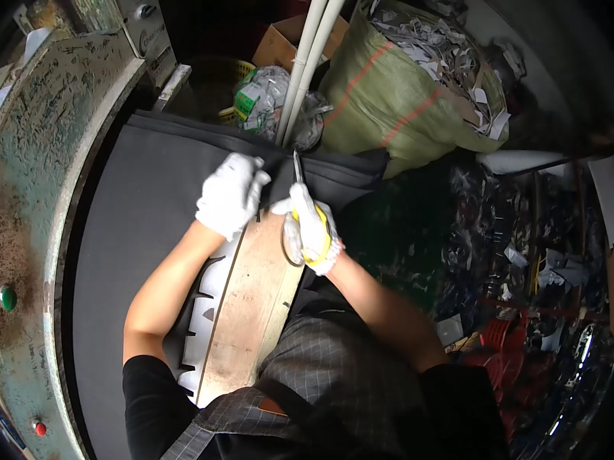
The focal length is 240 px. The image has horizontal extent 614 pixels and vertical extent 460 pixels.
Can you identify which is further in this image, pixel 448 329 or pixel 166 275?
pixel 448 329

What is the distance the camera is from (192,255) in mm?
312

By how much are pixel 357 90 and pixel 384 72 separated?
15.4 cm

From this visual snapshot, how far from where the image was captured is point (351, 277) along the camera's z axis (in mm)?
331

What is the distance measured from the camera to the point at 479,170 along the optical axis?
5.533ft

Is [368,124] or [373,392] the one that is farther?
[368,124]

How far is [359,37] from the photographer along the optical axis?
2.017 feet

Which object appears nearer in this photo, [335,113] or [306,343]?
[306,343]

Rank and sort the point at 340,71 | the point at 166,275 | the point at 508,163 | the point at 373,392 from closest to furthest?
1. the point at 373,392
2. the point at 166,275
3. the point at 340,71
4. the point at 508,163

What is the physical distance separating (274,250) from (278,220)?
5.6cm

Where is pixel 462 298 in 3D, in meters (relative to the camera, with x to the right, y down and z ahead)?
(1.354, 0.593, 1.657)

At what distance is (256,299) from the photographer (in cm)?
42.0

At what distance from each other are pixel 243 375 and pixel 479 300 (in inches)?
90.73

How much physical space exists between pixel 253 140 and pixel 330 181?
15.4cm

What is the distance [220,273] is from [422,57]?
3.114ft

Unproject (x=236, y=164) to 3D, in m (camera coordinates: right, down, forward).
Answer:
(-0.097, -0.090, 0.304)

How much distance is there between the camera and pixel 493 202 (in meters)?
1.652

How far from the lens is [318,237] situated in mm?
327

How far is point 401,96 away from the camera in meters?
0.641

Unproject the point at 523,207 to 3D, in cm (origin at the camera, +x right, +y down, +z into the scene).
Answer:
(213.1, -22.2, 156.6)

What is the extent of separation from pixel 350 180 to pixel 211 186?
0.238m

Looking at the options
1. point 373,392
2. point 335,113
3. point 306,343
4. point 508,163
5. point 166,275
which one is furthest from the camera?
point 508,163

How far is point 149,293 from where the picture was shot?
27.7cm
